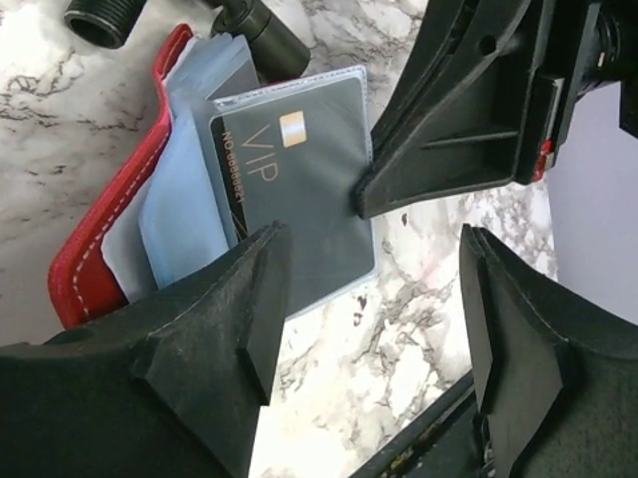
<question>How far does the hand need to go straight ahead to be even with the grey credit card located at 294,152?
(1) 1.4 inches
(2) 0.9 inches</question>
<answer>1</answer>
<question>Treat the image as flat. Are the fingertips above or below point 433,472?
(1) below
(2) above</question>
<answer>2</answer>
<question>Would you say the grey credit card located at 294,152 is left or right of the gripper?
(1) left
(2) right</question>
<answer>1</answer>
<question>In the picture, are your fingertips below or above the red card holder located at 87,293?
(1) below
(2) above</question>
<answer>2</answer>
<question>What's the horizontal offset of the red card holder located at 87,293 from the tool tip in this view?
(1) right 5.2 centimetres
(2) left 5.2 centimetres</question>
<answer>2</answer>
